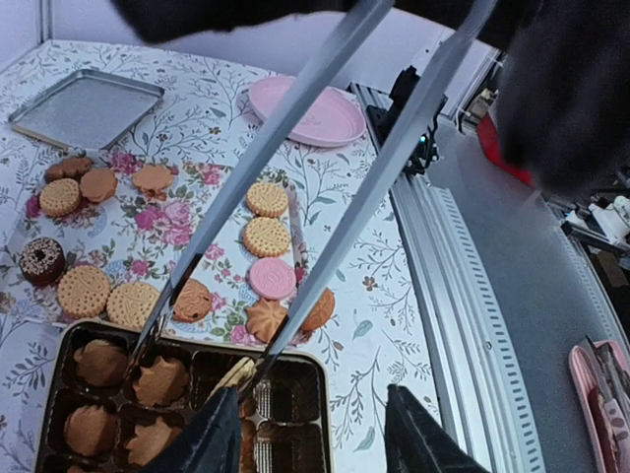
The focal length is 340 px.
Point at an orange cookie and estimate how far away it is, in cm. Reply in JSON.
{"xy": [320, 319], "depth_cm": 27.4}
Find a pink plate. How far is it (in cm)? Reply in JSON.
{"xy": [333, 122], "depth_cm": 54.8}
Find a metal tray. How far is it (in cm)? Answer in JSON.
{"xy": [91, 107], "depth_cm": 38.8}
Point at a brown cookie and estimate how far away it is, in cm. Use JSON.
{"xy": [193, 304], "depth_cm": 26.4}
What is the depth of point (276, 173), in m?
0.420
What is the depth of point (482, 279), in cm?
42.0
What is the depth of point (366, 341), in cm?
30.6
